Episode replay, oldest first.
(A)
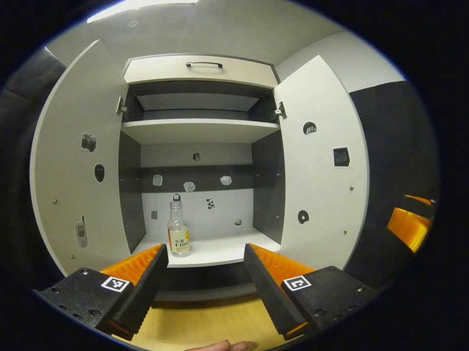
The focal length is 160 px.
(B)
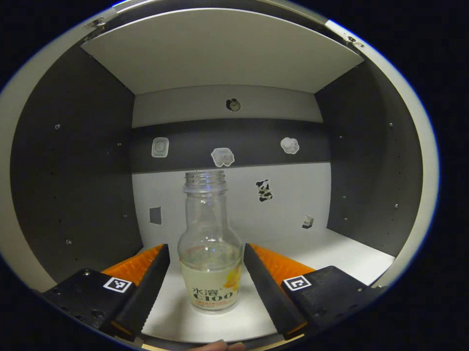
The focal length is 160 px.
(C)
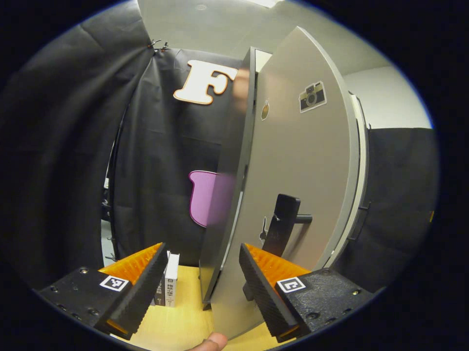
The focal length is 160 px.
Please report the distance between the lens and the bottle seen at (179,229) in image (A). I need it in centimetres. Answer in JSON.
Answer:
{"estimate_cm": 40.9}
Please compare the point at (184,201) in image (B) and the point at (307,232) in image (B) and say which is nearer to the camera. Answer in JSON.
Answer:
{"estimate": "point at (184,201) in image (B)"}
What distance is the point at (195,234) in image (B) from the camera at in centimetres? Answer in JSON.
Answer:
{"estimate_cm": 13.2}
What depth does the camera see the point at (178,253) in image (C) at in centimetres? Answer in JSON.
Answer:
{"estimate_cm": 62.5}
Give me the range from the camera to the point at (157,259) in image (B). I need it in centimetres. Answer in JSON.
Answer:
{"estimate_cm": 10.4}
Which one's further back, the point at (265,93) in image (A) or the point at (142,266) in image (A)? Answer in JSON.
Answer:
{"estimate": "point at (265,93) in image (A)"}
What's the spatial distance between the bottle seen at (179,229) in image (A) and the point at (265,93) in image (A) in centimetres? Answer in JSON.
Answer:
{"estimate_cm": 57.7}
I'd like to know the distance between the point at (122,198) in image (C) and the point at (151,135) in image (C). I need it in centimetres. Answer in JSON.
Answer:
{"estimate_cm": 32.1}
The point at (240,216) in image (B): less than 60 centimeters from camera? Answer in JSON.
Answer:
{"estimate": true}
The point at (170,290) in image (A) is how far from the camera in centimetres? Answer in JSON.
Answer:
{"estimate_cm": 38.9}
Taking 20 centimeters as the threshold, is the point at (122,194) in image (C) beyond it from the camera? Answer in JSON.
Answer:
{"estimate": true}
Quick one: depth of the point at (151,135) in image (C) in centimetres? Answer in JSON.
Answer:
{"estimate_cm": 55.8}
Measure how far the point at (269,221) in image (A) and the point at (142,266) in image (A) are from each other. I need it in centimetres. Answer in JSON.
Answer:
{"estimate_cm": 51.5}
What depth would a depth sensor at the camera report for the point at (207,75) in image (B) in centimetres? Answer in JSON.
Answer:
{"estimate_cm": 26.7}
